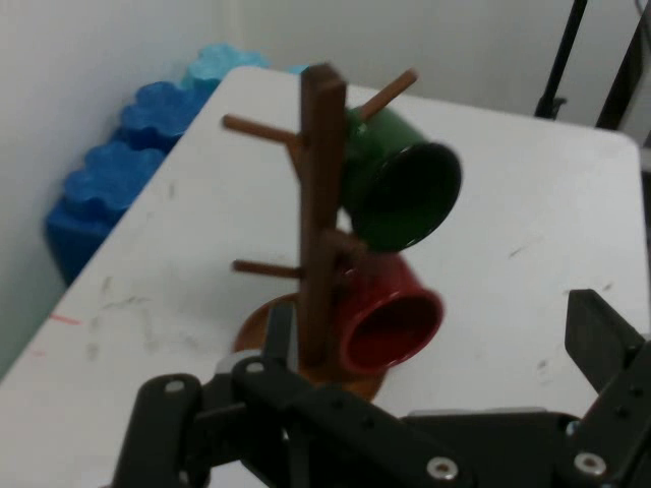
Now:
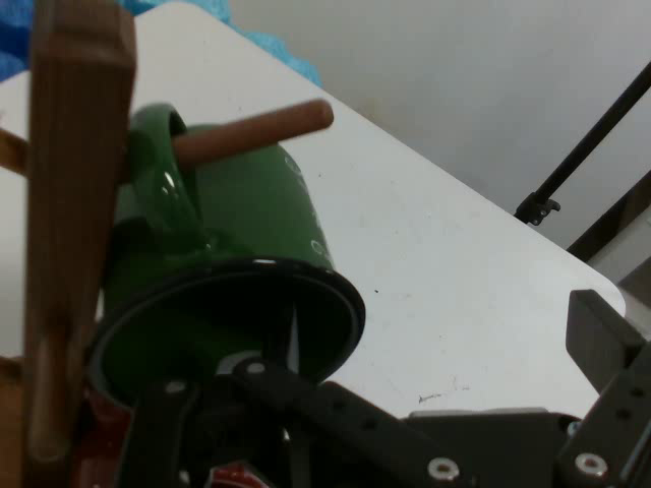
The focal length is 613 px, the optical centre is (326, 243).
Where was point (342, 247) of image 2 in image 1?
hidden
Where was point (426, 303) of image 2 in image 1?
[490, 197]
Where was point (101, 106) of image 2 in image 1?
[337, 108]
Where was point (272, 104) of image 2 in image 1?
hidden
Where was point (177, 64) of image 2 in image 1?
[255, 112]
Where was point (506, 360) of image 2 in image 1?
[560, 212]
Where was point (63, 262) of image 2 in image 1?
[326, 187]
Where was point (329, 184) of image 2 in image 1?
hidden
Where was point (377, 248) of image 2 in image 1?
hidden
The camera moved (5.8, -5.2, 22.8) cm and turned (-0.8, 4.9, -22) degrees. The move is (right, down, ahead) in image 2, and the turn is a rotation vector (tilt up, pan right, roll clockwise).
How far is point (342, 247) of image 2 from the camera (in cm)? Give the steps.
In image 1: hidden, so can't triangulate
Estimated depth ≈ 54.6 cm
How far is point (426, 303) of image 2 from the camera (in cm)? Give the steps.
In image 1: (490, 197)
Lens distortion: small
With the camera's turn undone = (490, 197) rotated by (0.8, -4.9, 22) degrees = (443, 243)
Parallax in y = 243 − 303 = -60 px
Pixels from centre = 243 − 243 = 0 px
Depth = (focal length × move down − pixels from centre × move ahead) ÷ parallax = (613 × (-5.2) − 0 × 22.8) ÷ (-60) = (-3187.6 − 0) ÷ (-60) = -3187.6 ÷ (-60) = 53.1 cm
